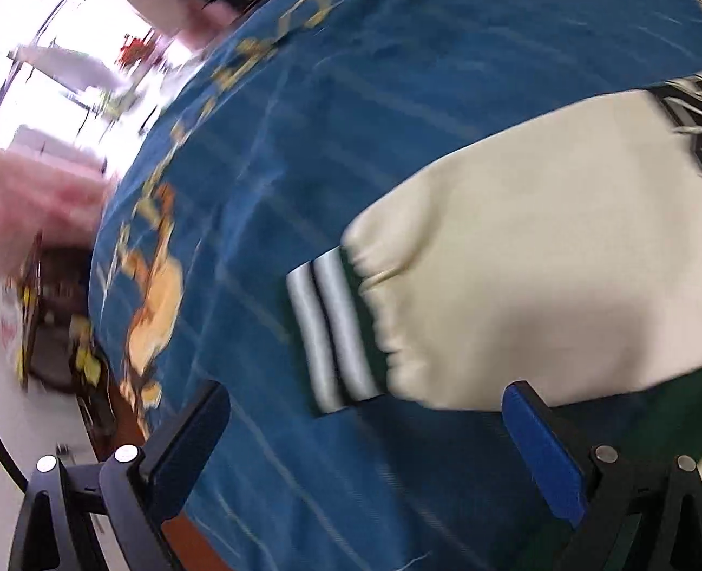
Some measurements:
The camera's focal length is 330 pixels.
**Question:** Farther one, the spot at (556, 487) or the spot at (553, 385)?
**Answer:** The spot at (553, 385).

**Question:** Which lies at a shorter distance from the camera: the spot at (205, 176) or the spot at (124, 435)?
**Answer:** The spot at (205, 176).

**Question:** What's the z-distance of the spot at (431, 177) from the camera in cm?
**Answer:** 16.1 cm.

**Question:** What's the distance from my viewpoint to the spot at (446, 14) in cm?
**Answer:** 19.6 cm.

**Question:** How far is the spot at (367, 269) from where the picture was taken in cm?
**Answer:** 16.1 cm.

**Question:** How far is the spot at (431, 177) from the spot at (205, 176) in cm?
**Answer:** 18.9 cm.

